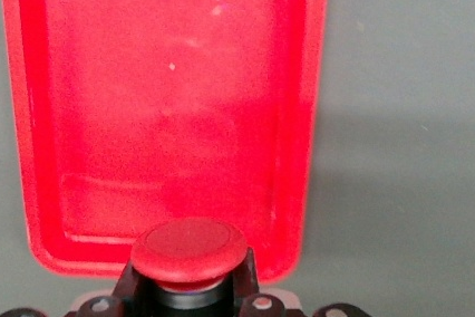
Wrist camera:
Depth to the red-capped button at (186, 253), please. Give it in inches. 5.6 in.
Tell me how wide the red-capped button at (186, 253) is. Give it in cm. 3.8 cm.
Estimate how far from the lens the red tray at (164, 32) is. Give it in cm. 38.6 cm.
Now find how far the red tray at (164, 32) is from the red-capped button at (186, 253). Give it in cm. 27.8 cm.
